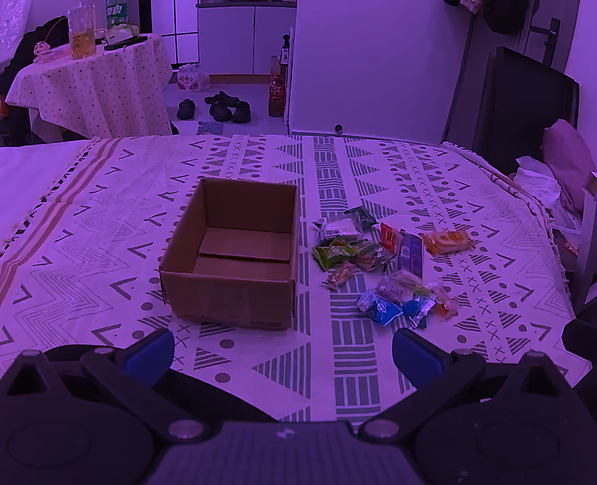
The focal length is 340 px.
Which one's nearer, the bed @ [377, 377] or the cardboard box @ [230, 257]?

bed

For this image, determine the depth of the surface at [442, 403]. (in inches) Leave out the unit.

2.6

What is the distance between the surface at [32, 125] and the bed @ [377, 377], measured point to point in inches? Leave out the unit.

58.5

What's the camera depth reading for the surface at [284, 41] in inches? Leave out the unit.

66.5

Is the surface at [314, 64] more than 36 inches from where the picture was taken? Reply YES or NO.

YES

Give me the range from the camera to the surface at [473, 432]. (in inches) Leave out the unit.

2.1

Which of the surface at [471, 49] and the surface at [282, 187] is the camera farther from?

surface at [471, 49]

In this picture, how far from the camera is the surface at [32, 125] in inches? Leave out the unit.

38.8

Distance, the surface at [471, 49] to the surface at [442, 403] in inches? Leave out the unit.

74.9

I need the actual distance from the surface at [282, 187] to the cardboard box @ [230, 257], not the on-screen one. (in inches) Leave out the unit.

5.1

